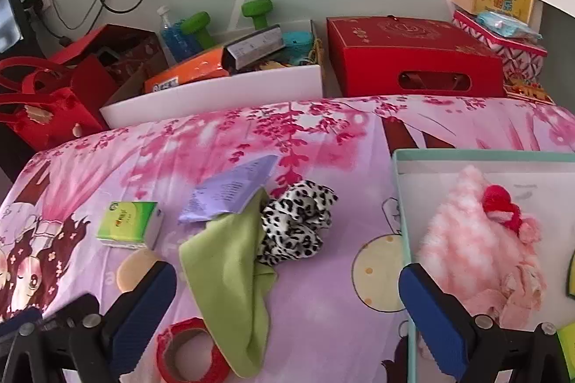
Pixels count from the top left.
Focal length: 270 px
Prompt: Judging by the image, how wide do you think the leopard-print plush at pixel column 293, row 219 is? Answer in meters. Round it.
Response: 0.04 m.

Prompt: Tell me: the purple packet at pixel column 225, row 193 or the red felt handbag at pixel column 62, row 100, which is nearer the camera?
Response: The purple packet.

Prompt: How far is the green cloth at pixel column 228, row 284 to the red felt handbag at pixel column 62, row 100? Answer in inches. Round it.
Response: 19 in.

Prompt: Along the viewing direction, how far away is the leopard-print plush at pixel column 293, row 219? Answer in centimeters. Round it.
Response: 17 cm.

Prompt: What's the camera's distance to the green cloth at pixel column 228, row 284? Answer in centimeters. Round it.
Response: 18 cm.

